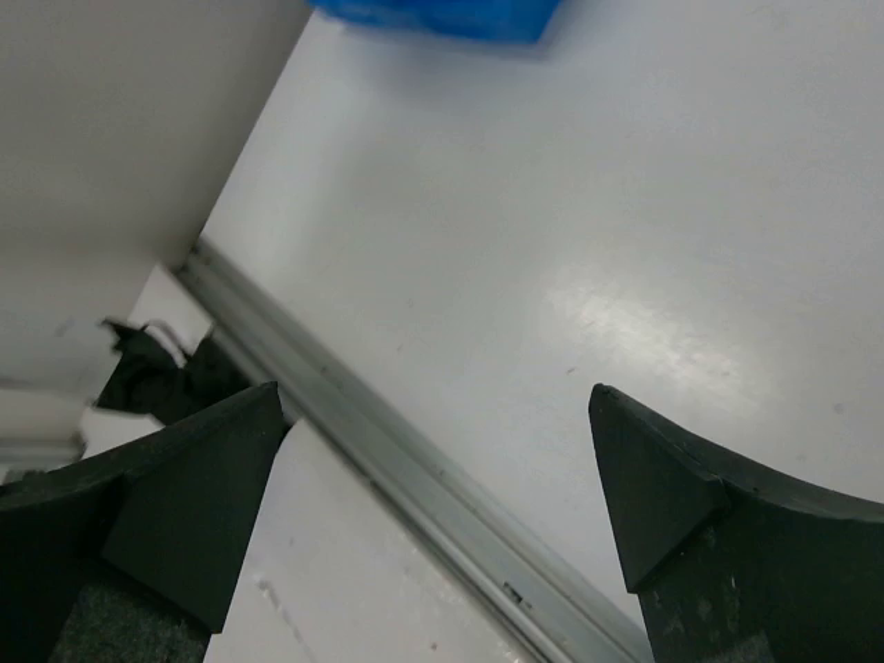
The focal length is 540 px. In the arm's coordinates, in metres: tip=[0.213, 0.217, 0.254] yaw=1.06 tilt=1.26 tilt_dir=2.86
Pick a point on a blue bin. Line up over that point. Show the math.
Blue bin: pixel (517, 21)
Spot straight below the gripper: (669, 457)
Error right in the image ≈ -0.061 m
Error up in the image ≈ 0.336 m
Image right, in the arm's axes = (cos(yaw), sin(yaw)) = (cos(1.06), sin(1.06)) = (0.489, 0.872)
Image up, in the arm's axes = (-sin(yaw), cos(yaw)) = (-0.872, 0.489)
Move = error right * image right + error up * image up = -0.061 * (0.489, 0.872) + 0.336 * (-0.872, 0.489) = (-0.323, 0.111) m
Goal = tip + move = (0.213, 0.217) + (-0.323, 0.111) = (-0.110, 0.328) m
Length of the move = sqrt((-0.323)^2 + 0.111^2) = 0.342 m
Already lined up (within 0.02 m)? 0.342 >= 0.02, so no
